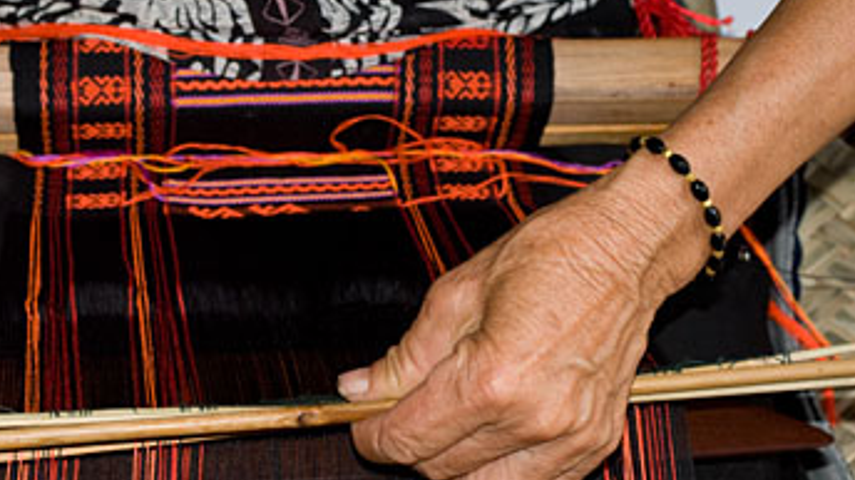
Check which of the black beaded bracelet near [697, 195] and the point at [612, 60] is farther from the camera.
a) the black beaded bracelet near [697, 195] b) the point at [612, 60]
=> b
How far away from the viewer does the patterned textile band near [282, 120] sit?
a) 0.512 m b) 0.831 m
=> b
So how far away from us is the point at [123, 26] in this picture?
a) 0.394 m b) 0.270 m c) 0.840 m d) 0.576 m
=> c
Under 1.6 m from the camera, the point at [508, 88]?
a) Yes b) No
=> a
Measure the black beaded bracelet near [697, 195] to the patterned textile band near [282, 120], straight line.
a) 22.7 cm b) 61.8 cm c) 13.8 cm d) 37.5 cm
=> a
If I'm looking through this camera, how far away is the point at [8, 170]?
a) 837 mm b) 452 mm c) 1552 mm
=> a
